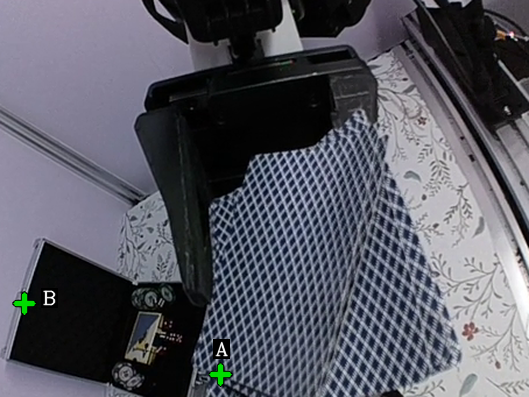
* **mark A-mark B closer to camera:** mark A
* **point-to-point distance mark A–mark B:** 52.6 cm
